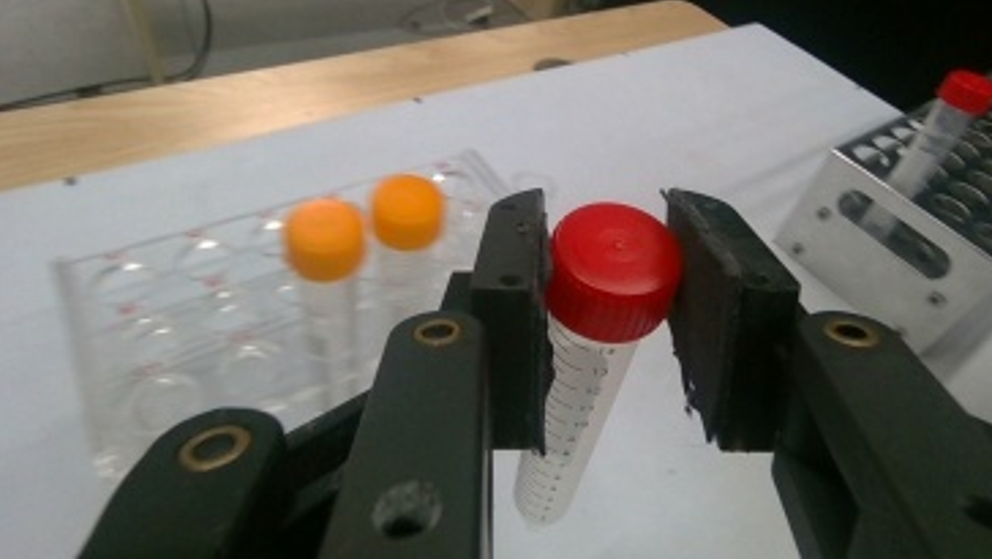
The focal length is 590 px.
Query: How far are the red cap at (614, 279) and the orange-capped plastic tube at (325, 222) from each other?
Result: 9 centimeters
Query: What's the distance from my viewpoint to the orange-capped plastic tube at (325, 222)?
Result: 15 centimeters
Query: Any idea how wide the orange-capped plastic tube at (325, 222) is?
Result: 2 centimeters
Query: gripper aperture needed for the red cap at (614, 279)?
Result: 2 centimeters
